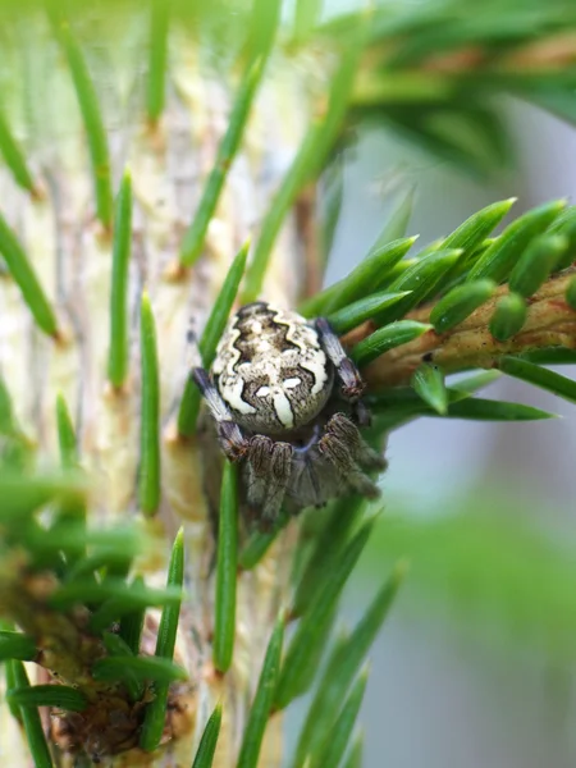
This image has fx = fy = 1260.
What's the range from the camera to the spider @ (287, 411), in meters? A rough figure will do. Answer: The depth of the spider @ (287, 411) is 0.07 m.
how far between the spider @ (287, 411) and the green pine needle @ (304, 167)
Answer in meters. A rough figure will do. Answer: In the real scene, the spider @ (287, 411) and the green pine needle @ (304, 167) are separated by 0.02 m, point to point.
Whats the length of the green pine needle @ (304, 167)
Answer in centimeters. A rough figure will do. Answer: Tip to tip, the green pine needle @ (304, 167) measures about 2 cm.
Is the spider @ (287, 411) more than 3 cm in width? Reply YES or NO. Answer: NO.
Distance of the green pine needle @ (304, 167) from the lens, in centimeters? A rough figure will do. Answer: The green pine needle @ (304, 167) lies at roughly 8 cm from the camera.
